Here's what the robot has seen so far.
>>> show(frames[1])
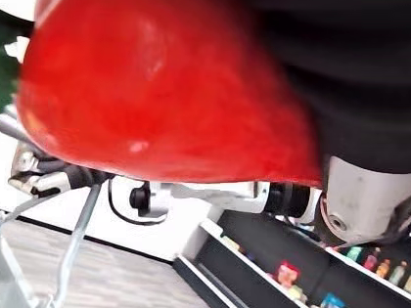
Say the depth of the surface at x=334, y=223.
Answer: 5 inches.
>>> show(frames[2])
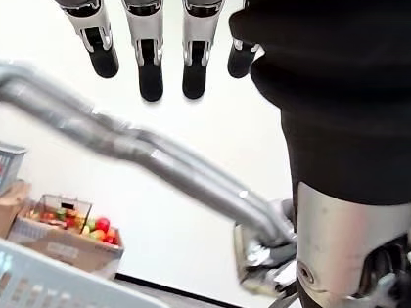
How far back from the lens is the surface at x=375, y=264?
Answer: 6 inches.
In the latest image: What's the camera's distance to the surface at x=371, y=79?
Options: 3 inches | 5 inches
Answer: 3 inches
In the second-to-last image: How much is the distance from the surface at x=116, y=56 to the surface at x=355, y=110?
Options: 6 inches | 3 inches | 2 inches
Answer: 2 inches
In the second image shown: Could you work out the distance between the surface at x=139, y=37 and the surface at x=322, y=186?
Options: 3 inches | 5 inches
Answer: 5 inches
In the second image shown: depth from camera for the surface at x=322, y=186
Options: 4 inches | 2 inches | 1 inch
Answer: 4 inches
